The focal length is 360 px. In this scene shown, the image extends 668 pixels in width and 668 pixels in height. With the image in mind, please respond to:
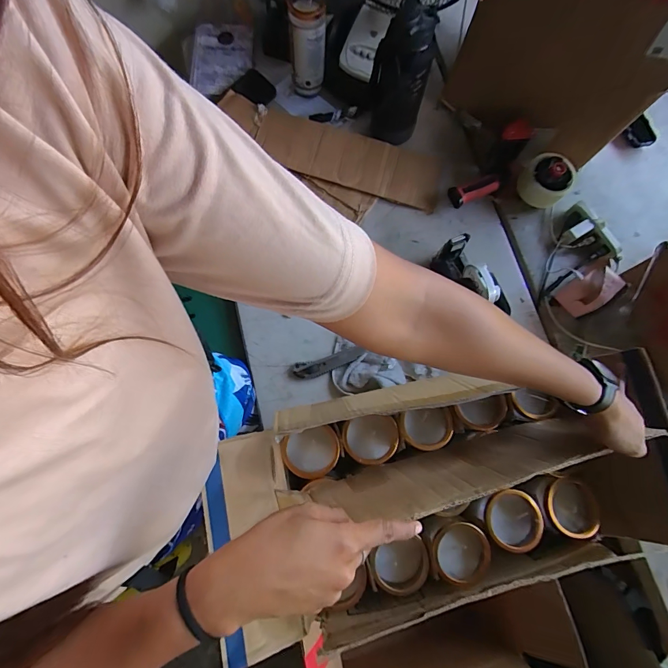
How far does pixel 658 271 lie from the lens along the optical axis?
69.6 cm

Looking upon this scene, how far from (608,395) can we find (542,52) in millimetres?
750

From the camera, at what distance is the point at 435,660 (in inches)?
30.29

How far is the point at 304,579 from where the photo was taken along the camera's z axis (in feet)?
0.852

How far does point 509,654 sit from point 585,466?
525mm

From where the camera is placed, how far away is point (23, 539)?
191 millimetres

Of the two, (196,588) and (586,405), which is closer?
(196,588)

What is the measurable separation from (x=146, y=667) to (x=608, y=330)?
899 mm

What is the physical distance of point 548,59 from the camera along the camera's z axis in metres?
0.731

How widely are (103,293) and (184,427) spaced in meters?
0.183

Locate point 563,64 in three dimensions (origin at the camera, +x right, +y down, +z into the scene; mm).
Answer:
(458, -539, 723)

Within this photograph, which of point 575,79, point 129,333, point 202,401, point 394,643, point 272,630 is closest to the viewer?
point 129,333

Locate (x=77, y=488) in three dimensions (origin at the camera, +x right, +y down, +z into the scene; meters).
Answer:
(-0.153, 0.092, 0.215)

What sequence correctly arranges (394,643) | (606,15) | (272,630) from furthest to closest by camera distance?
(394,643)
(606,15)
(272,630)

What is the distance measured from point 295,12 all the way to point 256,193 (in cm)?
70.2

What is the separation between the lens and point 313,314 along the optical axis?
0.776 ft

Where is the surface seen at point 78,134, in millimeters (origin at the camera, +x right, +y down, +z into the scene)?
(-93, -73, 132)

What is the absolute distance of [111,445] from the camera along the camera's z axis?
0.229 meters

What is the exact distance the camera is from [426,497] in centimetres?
36.4

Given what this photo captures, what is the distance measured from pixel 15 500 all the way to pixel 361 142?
33.27 inches

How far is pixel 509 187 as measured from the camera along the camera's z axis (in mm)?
815

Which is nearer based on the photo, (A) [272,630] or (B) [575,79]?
(A) [272,630]

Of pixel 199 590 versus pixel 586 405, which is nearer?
pixel 199 590
